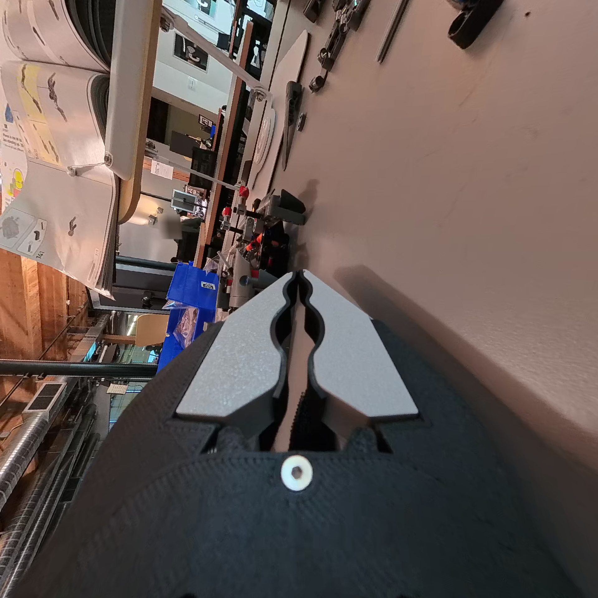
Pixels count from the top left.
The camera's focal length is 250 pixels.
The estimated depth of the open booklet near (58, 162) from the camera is 33 cm.
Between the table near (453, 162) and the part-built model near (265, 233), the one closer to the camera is the table.
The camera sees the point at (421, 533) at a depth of 4 cm.
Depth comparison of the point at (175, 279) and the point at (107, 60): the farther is the point at (175, 279).
